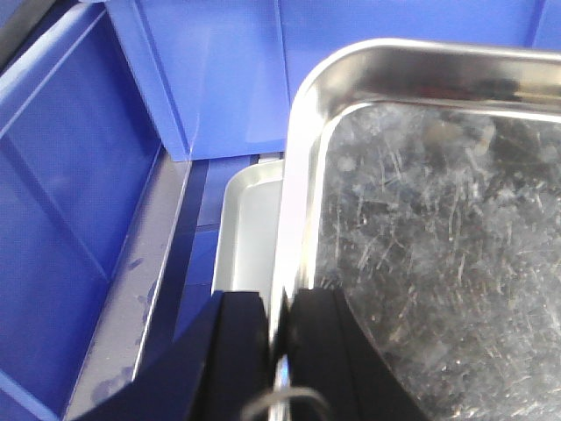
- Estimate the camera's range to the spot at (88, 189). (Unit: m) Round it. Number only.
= 0.32
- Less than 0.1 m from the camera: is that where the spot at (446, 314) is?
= No.
